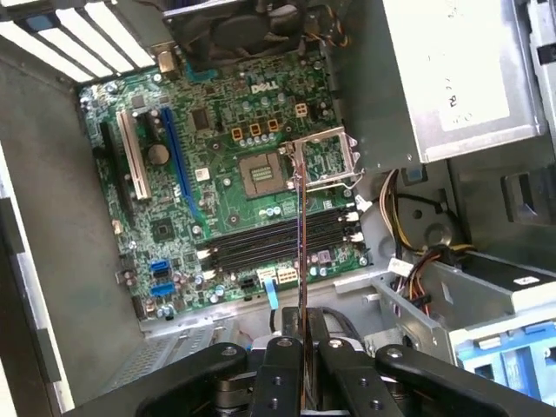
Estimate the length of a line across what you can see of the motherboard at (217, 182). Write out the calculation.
Real size ≈ 25.1 cm
Opposite edges: (108, 205), (356, 153)
Apparent size = √((356 − 108)² + (205 − 153)²) = 253 px
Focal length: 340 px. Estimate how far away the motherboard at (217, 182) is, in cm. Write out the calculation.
Distance from the camera = focal length × real size / apparent size = 340 × 25.1 / 253 = 33.7 cm
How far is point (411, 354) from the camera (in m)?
0.109
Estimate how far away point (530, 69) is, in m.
0.206
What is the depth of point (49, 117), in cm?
28.8
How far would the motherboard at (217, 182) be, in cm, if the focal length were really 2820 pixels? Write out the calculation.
Distance from the camera = focal length × real size / apparent size = 2820 × 25.1 / 253 = 279.8 cm
